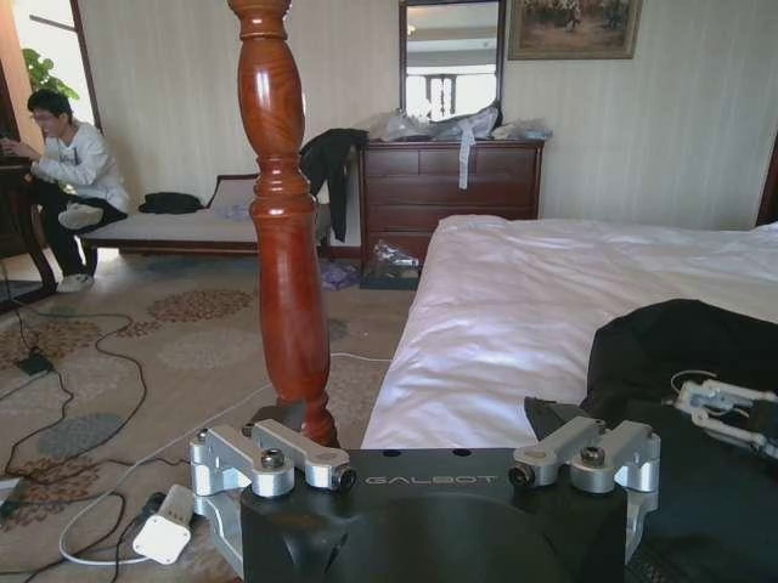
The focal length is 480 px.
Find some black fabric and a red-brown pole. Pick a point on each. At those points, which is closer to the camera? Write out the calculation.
Black fabric: pixel (161, 203), depth: about 362.4 cm
Red-brown pole: pixel (296, 340), depth: about 67.0 cm
Depths: 67.0 < 362.4
Closer: red-brown pole
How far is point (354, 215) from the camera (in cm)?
336.8
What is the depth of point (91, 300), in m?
2.86
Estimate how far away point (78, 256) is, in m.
3.13
